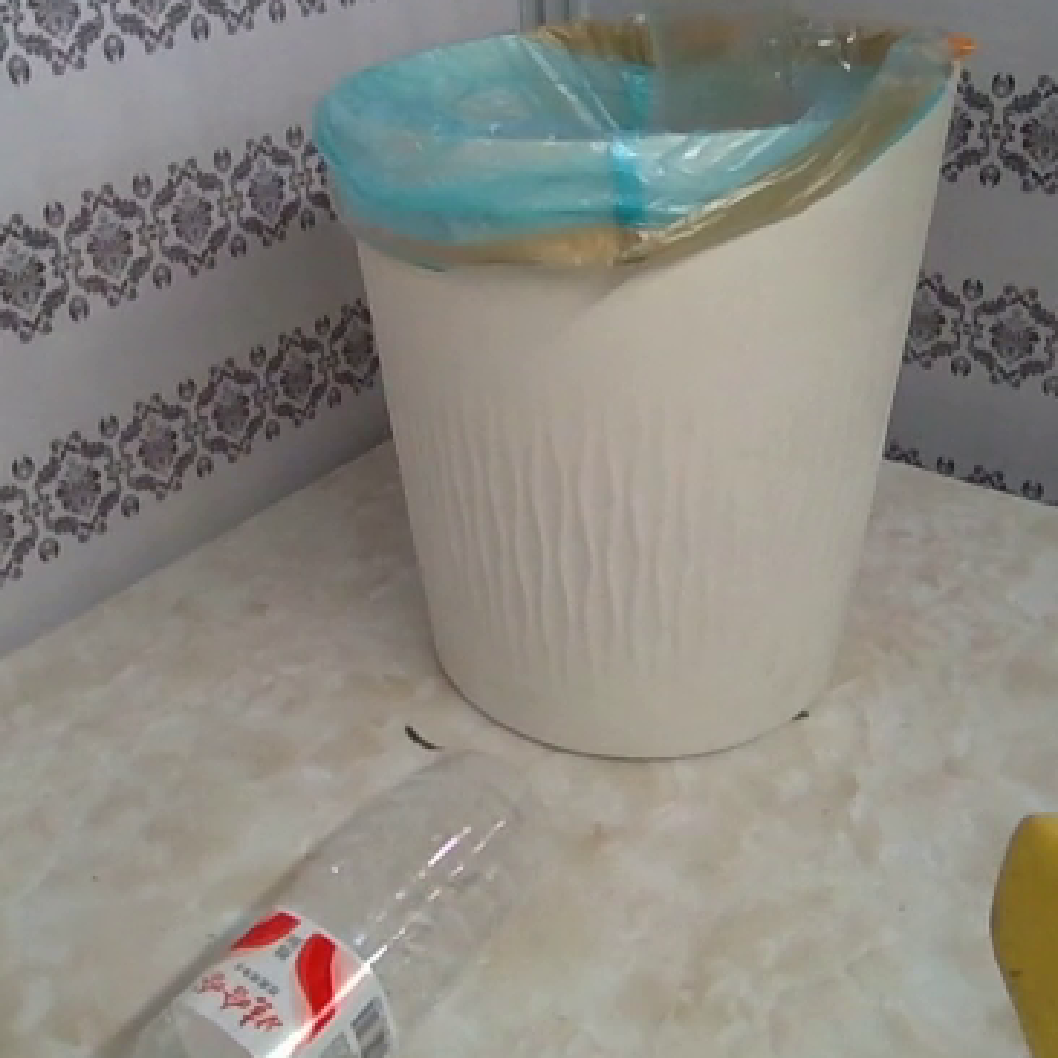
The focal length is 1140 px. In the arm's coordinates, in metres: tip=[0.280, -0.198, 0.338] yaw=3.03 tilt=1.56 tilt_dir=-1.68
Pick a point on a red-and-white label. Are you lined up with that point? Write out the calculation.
Red-and-white label: pixel (302, 1004)
Spot straight below the gripper: below the picture
Offset right in the picture ≈ -0.064 m
Offset up in the picture ≈ 0.185 m
Picture right, in the arm's axes = (cos(yaw), sin(yaw)) = (cos(3.03), sin(3.03)) = (-0.994, 0.111)
Picture up, in the arm's axes = (-sin(yaw), cos(yaw)) = (-0.111, -0.994)
Move = offset right × picture right + offset up × picture up = -0.064 × (-0.994, 0.111) + 0.185 × (-0.111, -0.994) = (0.043, -0.191) m
Target = tip + move = (0.280, -0.198) + (0.043, -0.191) = (0.323, -0.389) m
Length of the move = √(0.043² + (-0.191)²) = 0.196 m
Lined up (within 0.02 m)? 0.196 ≥ 0.02, so no
